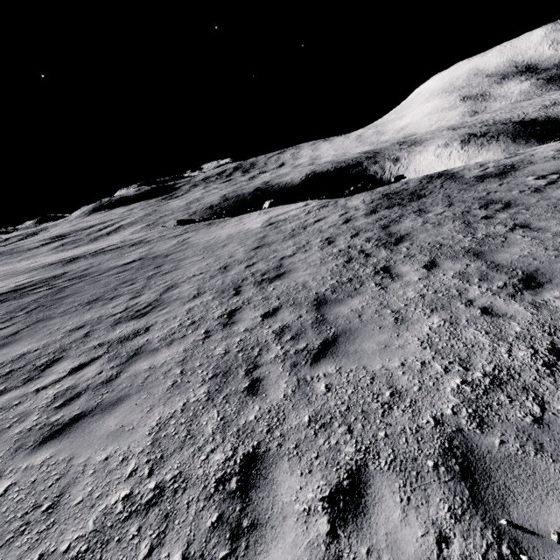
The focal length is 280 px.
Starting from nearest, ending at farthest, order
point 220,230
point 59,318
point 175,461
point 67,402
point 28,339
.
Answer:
point 175,461
point 67,402
point 28,339
point 59,318
point 220,230

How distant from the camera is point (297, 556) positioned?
225cm

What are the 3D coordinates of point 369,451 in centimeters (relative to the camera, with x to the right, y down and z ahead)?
(94, 180, 294)

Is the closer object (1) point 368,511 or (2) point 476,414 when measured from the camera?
(1) point 368,511

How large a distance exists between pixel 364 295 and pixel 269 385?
10.7 ft

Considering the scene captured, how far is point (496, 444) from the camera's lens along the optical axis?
2748 mm

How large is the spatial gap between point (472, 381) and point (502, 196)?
10.2 meters

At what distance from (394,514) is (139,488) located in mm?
2608

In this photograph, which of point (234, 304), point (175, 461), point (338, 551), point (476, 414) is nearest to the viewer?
point (338, 551)

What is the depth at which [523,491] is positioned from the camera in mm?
2344

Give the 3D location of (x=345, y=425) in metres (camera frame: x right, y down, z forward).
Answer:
(0.77, 1.71, 3.29)

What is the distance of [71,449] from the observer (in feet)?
12.4

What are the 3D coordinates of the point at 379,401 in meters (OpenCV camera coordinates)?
(1.25, 1.52, 3.52)

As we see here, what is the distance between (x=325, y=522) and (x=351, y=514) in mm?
233

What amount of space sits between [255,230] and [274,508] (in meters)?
14.4

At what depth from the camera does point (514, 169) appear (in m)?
13.9

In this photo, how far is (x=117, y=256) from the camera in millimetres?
18406

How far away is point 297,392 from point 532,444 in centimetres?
251

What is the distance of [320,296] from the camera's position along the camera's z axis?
6.76 m

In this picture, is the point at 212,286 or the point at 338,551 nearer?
the point at 338,551

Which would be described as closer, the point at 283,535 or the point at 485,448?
the point at 283,535

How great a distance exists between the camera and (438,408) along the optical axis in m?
3.26

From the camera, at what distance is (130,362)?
5613 mm
